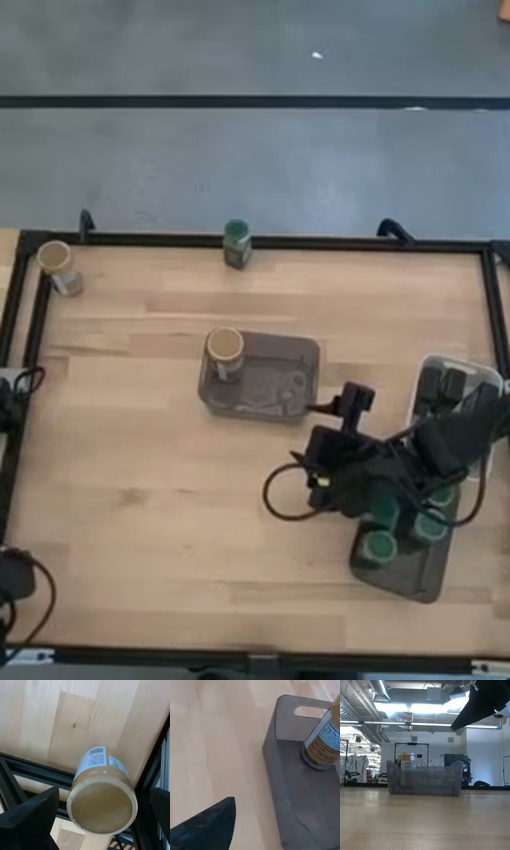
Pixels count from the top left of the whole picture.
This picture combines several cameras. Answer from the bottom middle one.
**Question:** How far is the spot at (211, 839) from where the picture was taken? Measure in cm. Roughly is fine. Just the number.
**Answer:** 8

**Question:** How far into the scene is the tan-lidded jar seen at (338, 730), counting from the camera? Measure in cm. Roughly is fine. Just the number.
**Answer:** 24

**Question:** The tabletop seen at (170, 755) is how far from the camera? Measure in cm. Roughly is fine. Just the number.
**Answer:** 26

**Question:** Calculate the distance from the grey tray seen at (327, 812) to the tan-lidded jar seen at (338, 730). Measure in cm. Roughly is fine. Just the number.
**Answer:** 12

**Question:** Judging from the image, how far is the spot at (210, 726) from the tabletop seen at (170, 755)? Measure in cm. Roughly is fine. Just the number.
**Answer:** 7

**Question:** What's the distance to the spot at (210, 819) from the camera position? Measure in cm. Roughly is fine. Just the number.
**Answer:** 8

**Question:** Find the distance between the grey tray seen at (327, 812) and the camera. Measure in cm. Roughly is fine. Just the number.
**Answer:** 28

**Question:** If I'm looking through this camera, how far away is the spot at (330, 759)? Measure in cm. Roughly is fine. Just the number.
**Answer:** 28

